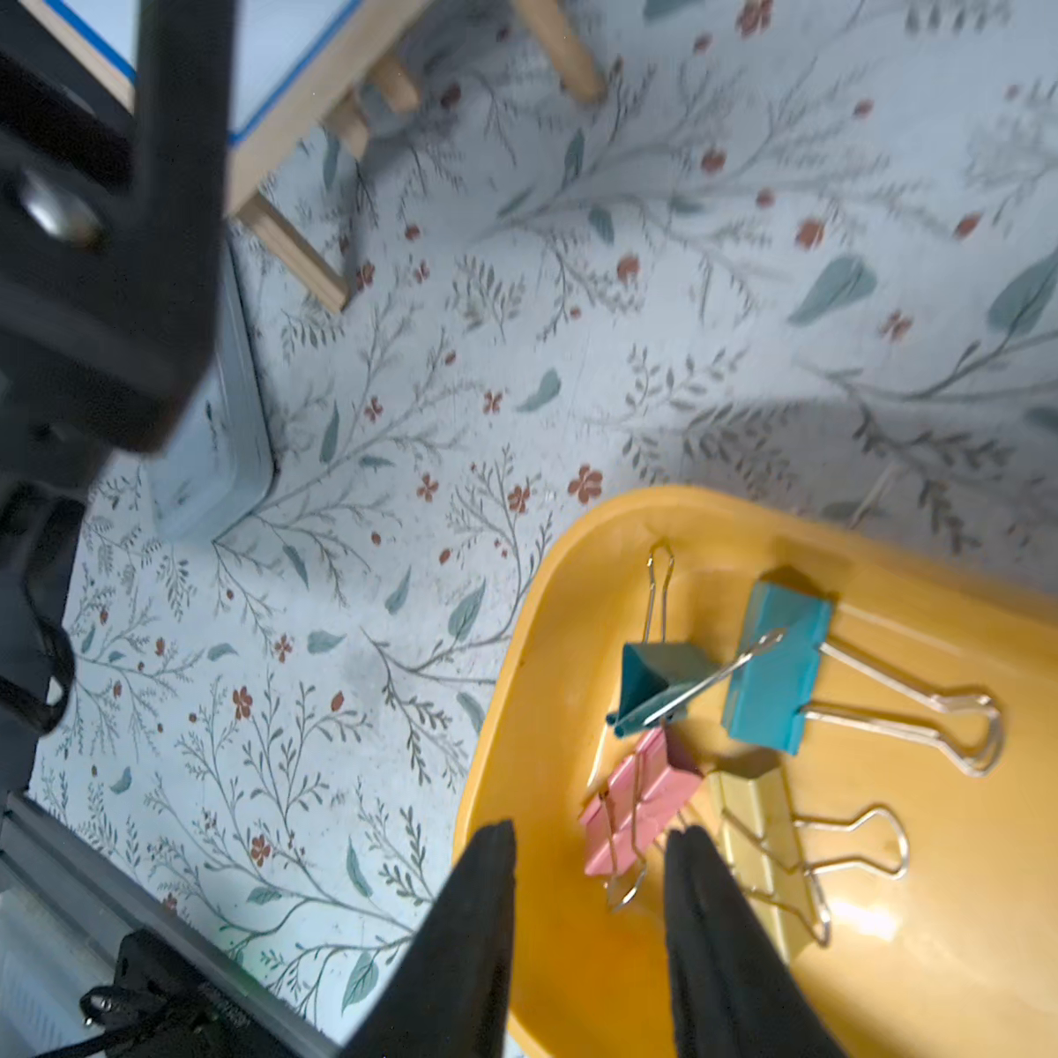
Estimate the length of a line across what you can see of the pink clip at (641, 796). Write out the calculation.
True span ≈ 5.4 cm
Edge pixels: (585, 864), (682, 749)
Span in pixels = √((682 - 585)² + (864 - 749)²) = 150 px
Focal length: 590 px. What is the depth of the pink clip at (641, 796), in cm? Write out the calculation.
Depth = focal length × true span / span in pixels = 590 × 5.4 / 150 = 21.2 cm
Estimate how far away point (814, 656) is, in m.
0.200
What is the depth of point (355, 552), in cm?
32.5
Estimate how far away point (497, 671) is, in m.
0.272
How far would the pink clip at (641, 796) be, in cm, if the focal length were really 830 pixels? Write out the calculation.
Depth = focal length × true span / span in pixels = 830 × 5.4 / 150 = 29.9 cm
